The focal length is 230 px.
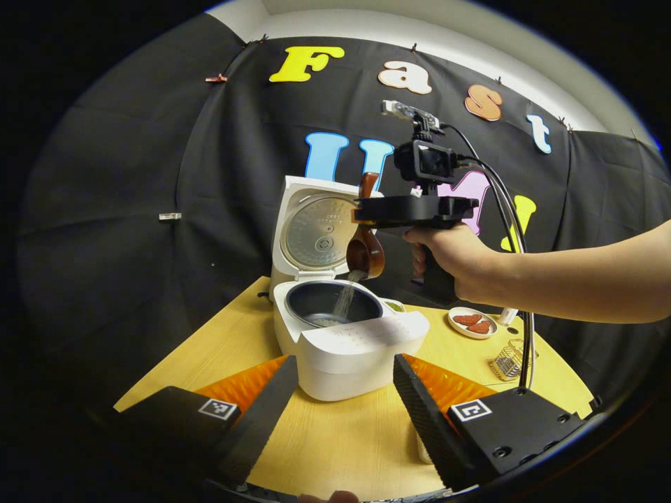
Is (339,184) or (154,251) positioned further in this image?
(154,251)

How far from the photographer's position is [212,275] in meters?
0.833

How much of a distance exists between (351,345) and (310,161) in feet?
2.277

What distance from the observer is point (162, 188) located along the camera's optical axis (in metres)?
0.613

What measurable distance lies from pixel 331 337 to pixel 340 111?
83.3 centimetres

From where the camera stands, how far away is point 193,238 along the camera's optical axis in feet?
2.557

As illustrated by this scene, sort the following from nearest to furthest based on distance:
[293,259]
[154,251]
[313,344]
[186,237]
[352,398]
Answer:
[313,344] → [352,398] → [293,259] → [154,251] → [186,237]

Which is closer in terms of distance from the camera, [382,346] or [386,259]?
[382,346]

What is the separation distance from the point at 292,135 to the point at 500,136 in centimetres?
88.1

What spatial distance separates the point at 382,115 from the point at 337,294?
2.426 feet

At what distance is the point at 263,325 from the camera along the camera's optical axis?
0.535 metres

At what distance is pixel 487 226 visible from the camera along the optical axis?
740 mm

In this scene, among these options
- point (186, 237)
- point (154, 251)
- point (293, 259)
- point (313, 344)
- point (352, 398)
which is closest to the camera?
point (313, 344)

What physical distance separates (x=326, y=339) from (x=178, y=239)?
0.802 m

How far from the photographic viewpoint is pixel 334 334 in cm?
28.8

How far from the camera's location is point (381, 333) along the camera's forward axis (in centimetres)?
30.6

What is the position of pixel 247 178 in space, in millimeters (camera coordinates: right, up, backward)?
(-329, 309, -747)

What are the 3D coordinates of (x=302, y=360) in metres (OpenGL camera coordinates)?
(-0.049, -0.177, -0.283)

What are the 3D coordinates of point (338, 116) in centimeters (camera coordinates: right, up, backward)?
(0.7, 57.1, -69.1)

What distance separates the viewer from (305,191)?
0.393 m

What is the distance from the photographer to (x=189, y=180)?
0.716 m

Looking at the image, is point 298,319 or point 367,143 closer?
point 298,319

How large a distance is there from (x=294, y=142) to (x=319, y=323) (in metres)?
0.688
